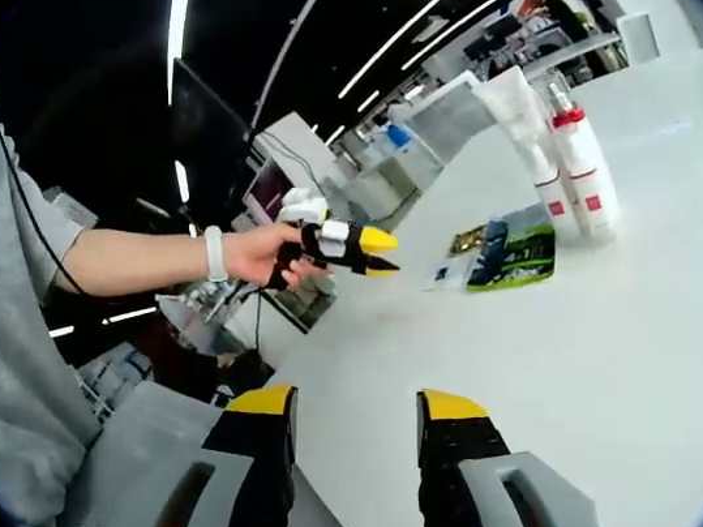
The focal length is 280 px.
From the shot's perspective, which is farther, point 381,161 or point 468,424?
point 381,161

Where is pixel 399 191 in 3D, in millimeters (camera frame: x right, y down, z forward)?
(677, -1015, 3742)

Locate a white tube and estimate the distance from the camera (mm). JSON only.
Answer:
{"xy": [523, 120], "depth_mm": 202}

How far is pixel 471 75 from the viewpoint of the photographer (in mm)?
833

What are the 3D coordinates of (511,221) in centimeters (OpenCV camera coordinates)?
(22.8, -6.0, 34.3)

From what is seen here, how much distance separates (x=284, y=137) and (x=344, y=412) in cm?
453.4

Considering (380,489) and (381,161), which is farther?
(381,161)

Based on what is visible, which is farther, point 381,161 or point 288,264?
point 381,161

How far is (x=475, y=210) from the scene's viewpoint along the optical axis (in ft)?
1.497

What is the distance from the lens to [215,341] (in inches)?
70.84

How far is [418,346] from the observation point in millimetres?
300

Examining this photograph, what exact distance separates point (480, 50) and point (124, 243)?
19.767 feet

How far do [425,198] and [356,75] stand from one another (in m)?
5.081

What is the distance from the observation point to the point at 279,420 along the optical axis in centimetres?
7.8

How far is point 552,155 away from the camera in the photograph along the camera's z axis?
189mm

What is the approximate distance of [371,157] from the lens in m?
3.263

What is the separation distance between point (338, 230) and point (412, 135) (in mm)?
1018

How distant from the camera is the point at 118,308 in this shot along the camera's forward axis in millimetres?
3729
